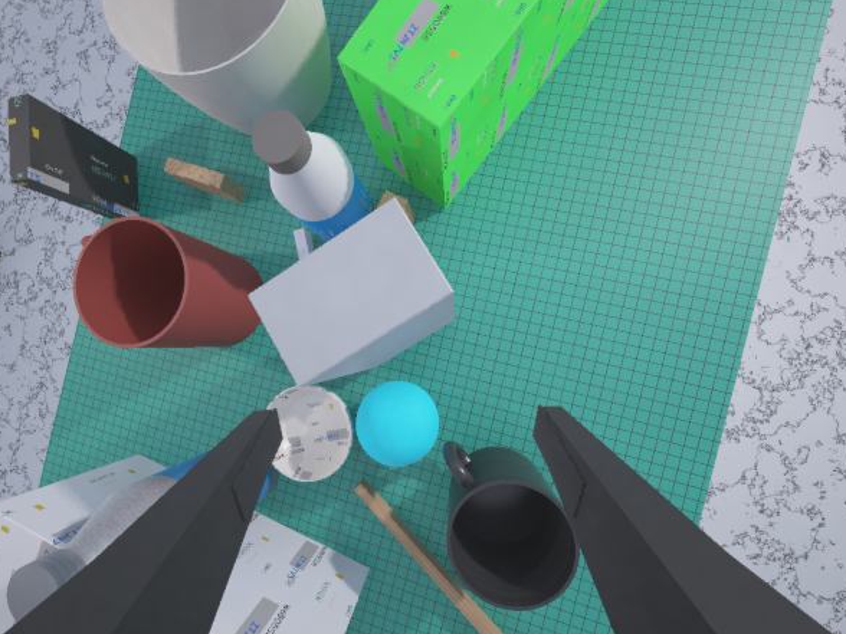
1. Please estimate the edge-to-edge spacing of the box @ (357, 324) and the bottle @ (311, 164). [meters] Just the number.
0.051
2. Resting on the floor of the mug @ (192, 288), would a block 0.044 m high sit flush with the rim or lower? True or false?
True
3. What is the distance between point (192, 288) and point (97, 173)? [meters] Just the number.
0.193
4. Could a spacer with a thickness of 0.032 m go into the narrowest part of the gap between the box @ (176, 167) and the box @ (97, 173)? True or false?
True
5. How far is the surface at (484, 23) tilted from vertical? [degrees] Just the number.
90
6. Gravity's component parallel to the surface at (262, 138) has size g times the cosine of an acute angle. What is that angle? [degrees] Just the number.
90
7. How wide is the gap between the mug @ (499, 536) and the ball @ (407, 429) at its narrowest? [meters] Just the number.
0.007
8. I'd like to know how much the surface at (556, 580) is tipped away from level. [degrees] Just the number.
90
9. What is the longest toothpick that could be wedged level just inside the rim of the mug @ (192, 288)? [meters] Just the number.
0.089
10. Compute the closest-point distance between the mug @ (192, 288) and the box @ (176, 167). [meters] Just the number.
0.051
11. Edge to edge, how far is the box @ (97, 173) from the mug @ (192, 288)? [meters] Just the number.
0.045
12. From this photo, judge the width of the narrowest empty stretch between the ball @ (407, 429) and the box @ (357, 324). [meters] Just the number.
0.016
